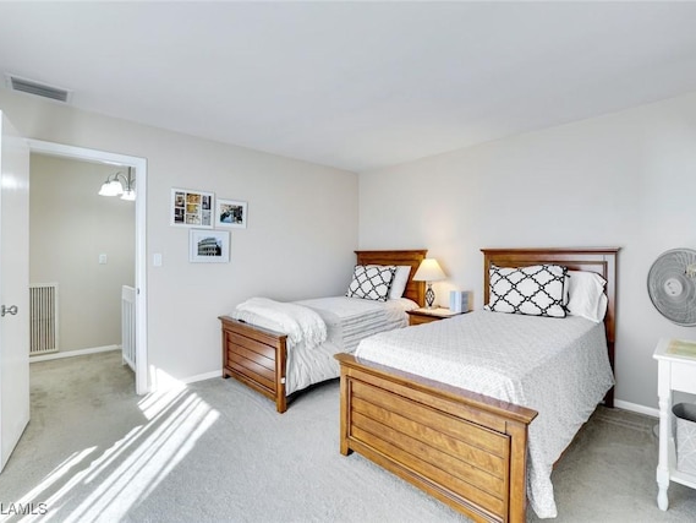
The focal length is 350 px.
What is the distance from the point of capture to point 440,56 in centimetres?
200

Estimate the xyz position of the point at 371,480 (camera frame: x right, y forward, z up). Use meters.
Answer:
(0.12, 1.88, -1.17)

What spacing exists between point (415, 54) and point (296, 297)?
286cm

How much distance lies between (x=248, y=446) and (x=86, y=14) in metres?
2.47

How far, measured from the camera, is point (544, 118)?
2.86 m

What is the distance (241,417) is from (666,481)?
8.23ft

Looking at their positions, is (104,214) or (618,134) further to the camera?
(104,214)

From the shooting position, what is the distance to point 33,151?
8.80 feet

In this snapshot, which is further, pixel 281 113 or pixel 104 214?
pixel 104 214

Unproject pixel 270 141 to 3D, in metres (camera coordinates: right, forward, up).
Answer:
(-0.77, 3.51, 1.19)

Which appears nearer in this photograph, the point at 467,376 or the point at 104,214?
the point at 467,376

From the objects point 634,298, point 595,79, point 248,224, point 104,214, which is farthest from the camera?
point 104,214

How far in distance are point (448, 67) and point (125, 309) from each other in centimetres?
381

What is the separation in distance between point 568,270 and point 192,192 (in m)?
3.40

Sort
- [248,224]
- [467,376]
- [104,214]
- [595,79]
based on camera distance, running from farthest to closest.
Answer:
[104,214], [248,224], [595,79], [467,376]

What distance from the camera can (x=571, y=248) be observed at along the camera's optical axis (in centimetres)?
291

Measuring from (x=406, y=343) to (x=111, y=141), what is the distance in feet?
9.37

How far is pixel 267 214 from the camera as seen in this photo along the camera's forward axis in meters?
3.88

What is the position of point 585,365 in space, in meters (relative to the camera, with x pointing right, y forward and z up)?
(1.49, 2.19, -0.65)

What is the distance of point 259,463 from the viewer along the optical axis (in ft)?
6.74

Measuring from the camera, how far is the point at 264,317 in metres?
3.00

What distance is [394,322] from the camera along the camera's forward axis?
142 inches

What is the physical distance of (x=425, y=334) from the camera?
85.7 inches
